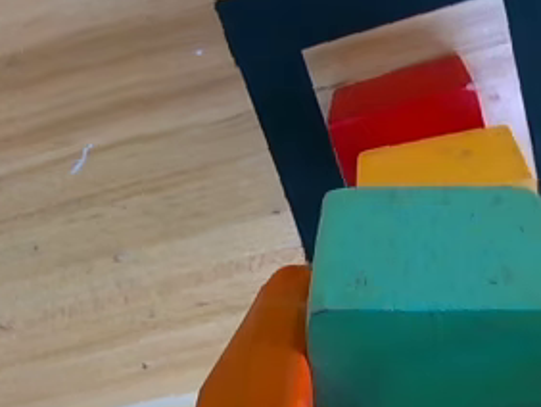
### I'd like to know the distance between the wooden table near (x=8, y=68) and the red cube near (x=399, y=102).
0.124 meters

### Estimate the distance from the camera to the point at (x=474, y=250).
0.113 meters

### How much distance separates the camera from the wooden table near (x=8, y=68)?
0.247 meters

### So how far away from us is the green cube near (x=446, y=308) in this picture?
0.101 meters

### How much distance lies between the yellow cube near (x=446, y=160) and the green cube near (x=446, y=308), point to point?
0.081 meters

### Compute the norm of the vector from the point at (x=188, y=87) to the point at (x=474, y=250).
0.147 meters

### What is the distance between the camera and the red cube near (x=399, y=102)?
0.198 meters

